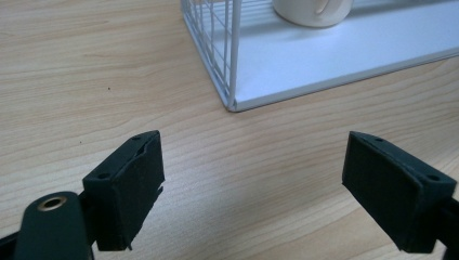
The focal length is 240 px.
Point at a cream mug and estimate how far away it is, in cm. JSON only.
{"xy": [310, 13], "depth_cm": 22.3}
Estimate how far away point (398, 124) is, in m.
0.193
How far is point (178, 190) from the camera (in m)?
0.153
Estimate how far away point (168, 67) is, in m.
0.221
